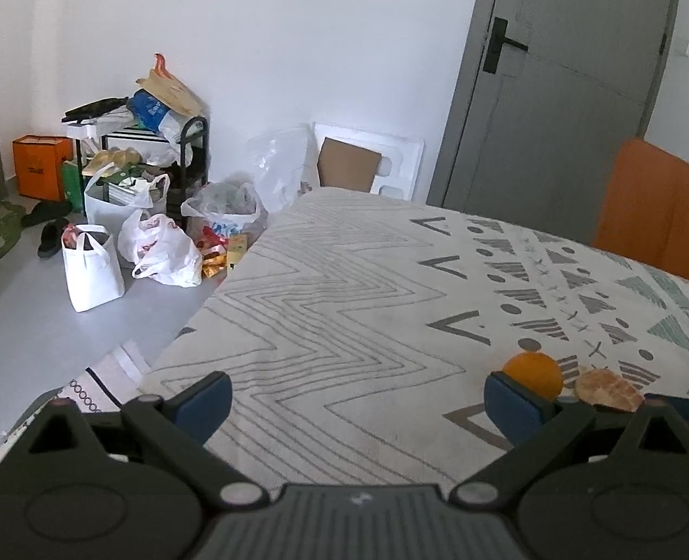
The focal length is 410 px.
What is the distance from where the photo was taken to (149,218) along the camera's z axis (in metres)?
1.295

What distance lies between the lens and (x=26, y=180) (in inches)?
66.03

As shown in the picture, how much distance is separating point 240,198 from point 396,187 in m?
0.631

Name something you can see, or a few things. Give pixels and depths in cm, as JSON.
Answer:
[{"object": "orange chair", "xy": [670, 213], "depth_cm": 63.7}, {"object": "orange box", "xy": [41, 167], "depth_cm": 162.5}, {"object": "white tote", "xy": [92, 267], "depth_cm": 109.7}, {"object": "grey door", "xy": [571, 59], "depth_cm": 124.1}]

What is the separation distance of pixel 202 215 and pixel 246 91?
55.0 centimetres

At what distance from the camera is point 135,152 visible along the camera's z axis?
153.2 centimetres

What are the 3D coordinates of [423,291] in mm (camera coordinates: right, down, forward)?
(61, 9, 308)

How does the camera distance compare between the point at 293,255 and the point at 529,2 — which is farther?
the point at 529,2

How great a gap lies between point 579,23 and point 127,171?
75.05 inches

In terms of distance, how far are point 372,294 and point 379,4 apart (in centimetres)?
143.4

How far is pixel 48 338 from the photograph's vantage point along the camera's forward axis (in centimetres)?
107.2

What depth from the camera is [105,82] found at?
153.0cm

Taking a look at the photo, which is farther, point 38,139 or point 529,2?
point 38,139

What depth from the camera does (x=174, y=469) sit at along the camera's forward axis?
6.7cm

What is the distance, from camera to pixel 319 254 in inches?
13.11

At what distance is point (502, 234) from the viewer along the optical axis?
42.8 cm

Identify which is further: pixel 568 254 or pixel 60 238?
pixel 60 238

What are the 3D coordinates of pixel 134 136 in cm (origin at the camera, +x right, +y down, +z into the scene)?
(-91.2, -61.4, 149.5)
